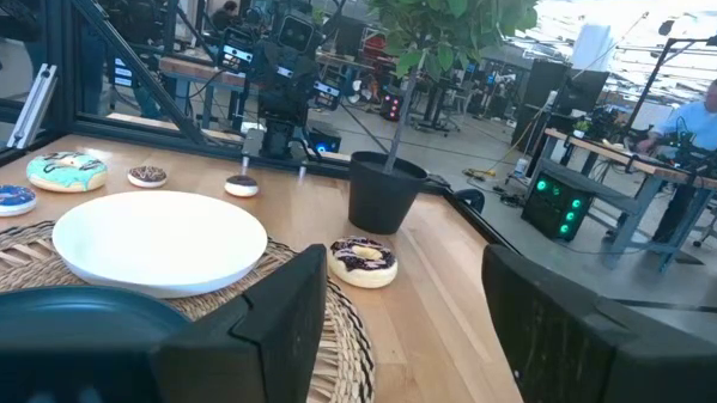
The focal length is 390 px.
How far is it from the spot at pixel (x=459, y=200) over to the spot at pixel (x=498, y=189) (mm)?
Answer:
About 3729 millimetres
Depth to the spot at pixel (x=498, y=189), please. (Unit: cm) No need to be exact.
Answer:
About 428 centimetres
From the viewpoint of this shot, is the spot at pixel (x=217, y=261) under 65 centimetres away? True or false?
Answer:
True
